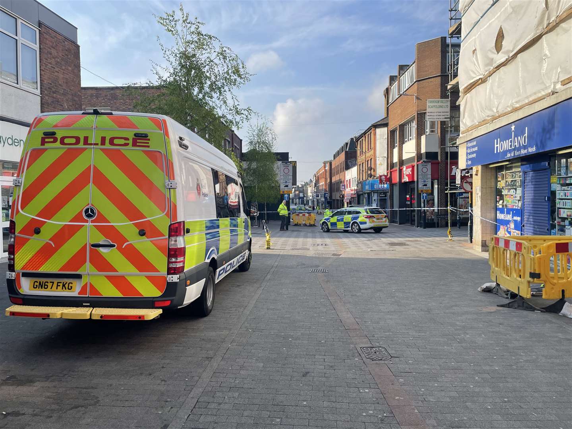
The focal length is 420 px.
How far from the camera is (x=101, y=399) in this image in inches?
142

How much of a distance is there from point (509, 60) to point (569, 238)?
7.03 meters

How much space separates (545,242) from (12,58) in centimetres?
1405

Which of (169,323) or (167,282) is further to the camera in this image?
(169,323)

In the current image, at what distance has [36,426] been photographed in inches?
123

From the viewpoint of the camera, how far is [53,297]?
477cm

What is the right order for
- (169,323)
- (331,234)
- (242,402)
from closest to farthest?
(242,402)
(169,323)
(331,234)

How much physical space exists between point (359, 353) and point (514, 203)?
10.1 m

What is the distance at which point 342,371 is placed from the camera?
13.8ft

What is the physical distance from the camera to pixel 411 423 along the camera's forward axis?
10.5ft

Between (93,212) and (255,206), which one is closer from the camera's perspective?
(93,212)

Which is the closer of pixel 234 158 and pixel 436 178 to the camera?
pixel 234 158

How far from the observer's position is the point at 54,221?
189 inches

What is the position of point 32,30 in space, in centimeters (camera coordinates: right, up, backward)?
(-776, 563, -1289)

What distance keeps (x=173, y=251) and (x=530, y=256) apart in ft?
17.3

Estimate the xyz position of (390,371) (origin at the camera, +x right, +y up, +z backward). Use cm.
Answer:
(105, -157, -421)

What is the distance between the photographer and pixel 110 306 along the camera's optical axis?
4742 millimetres

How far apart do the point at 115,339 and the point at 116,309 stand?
760 mm

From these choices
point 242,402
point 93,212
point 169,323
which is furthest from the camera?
point 169,323

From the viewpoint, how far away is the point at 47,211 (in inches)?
189

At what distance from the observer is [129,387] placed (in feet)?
12.6

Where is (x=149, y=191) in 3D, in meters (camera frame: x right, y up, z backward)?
(-1.56, 0.26, -4.82)

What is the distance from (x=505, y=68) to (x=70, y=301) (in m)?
12.5
